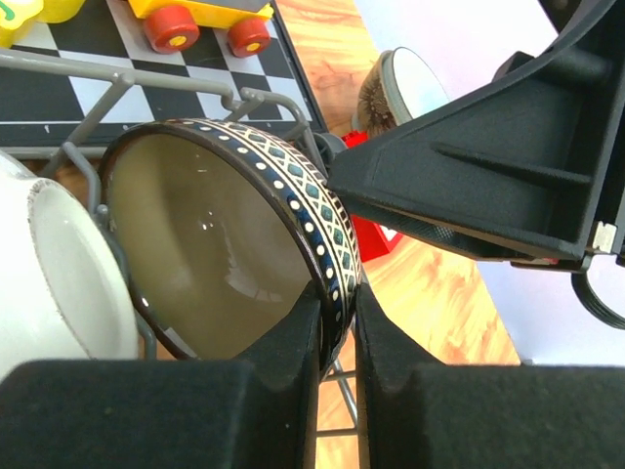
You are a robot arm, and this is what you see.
(1) Can you tell how far the point at [451, 218] is from the camera?
A. 23.4 cm
B. 41.7 cm
C. 13.1 cm
D. 7.4 cm
Solution: C.
(2) Which of the point at [559, 87] and the point at [571, 309] is the camera farther from?
A. the point at [571, 309]
B. the point at [559, 87]
Solution: A.
(3) Can you tell how far the point at [582, 158] is from the camera?
A. 6.9 cm
B. 3.7 cm
C. 2.0 cm
D. 12.9 cm
Solution: D.
(4) The point at [146, 196] and the point at [499, 34]: how much farther off is the second one?
A. 34.6 cm
B. 53.0 cm
C. 22.6 cm
D. 81.4 cm
Solution: A.
(5) So how far away from us is the point at [194, 212] in this picture?
A. 7.5 cm
B. 16.3 cm
Solution: B.
